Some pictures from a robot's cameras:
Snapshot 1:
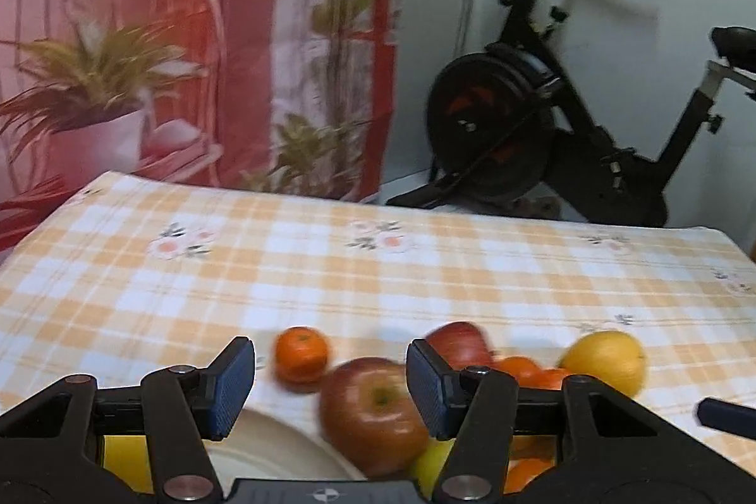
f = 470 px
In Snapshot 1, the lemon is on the right.
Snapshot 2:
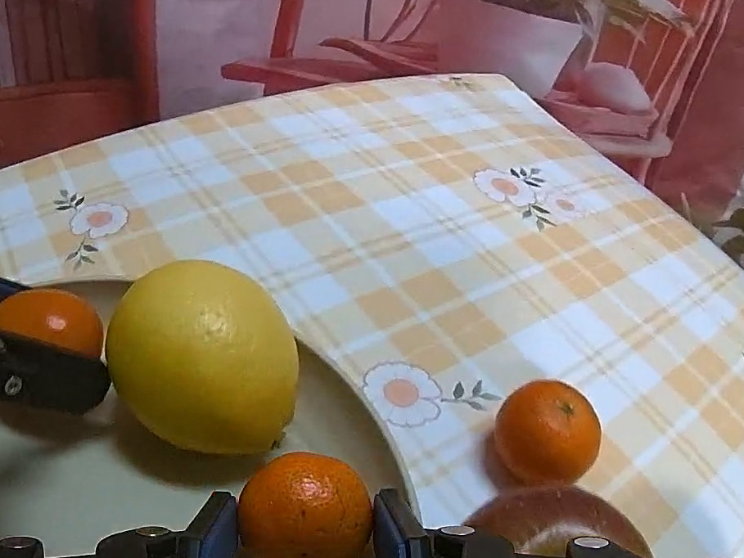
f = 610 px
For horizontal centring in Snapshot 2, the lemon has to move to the right.
